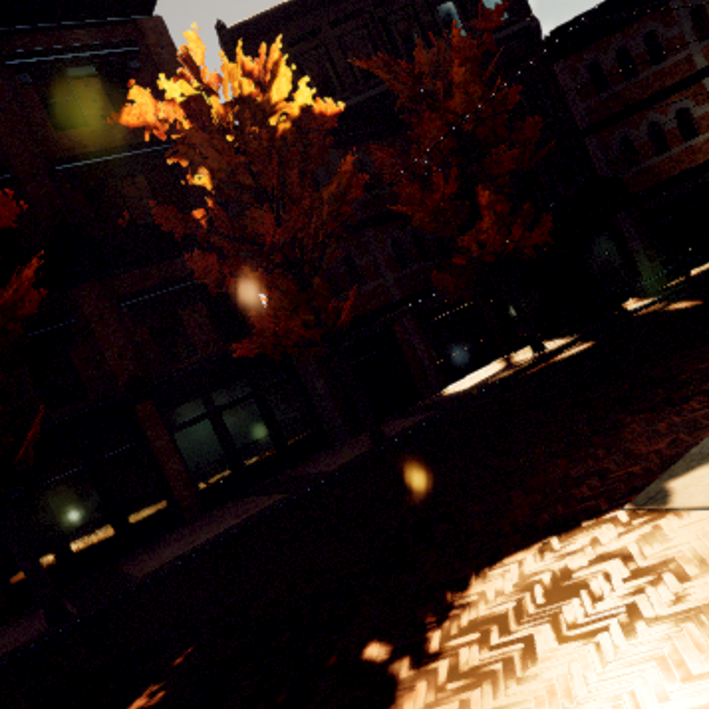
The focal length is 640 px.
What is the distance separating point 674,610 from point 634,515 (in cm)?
181

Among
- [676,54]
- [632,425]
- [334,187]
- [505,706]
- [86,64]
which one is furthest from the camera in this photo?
[676,54]

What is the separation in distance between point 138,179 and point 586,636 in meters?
17.6

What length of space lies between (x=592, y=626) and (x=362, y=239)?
17.7 m

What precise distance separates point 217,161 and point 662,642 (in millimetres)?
13512

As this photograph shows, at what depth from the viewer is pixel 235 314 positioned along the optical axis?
1919 centimetres

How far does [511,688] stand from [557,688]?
0.33 metres

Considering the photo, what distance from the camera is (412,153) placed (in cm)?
1943

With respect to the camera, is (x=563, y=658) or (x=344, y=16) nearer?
(x=563, y=658)

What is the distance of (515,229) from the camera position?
730 inches

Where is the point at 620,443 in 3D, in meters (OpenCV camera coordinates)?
(3.45, 1.18, 8.23)

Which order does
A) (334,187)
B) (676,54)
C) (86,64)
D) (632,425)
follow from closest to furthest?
(632,425) → (334,187) → (86,64) → (676,54)

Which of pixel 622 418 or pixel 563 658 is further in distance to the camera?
pixel 622 418

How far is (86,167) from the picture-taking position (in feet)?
58.7

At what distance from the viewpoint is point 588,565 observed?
212 inches

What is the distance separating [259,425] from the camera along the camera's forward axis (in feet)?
61.0

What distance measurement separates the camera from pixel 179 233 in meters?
15.2

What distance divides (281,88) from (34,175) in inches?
281

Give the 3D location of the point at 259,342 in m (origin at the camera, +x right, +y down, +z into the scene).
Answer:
(-2.26, -0.24, 15.06)

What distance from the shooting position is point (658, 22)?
22621 millimetres

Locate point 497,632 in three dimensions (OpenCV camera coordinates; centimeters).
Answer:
(114, 222, 492)

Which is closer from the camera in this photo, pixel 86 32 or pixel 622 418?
pixel 622 418

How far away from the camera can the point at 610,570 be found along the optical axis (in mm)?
5118
